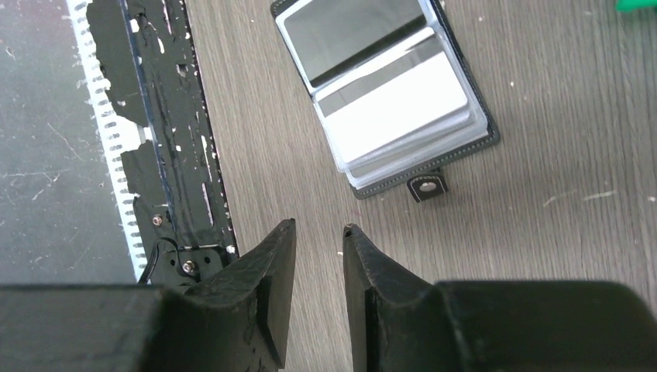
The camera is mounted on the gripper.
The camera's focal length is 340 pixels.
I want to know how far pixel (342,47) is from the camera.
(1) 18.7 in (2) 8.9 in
2
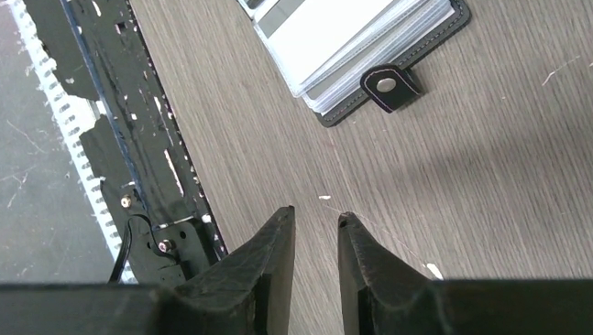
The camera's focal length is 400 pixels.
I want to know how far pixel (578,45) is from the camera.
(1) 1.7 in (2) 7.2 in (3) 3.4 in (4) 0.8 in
2
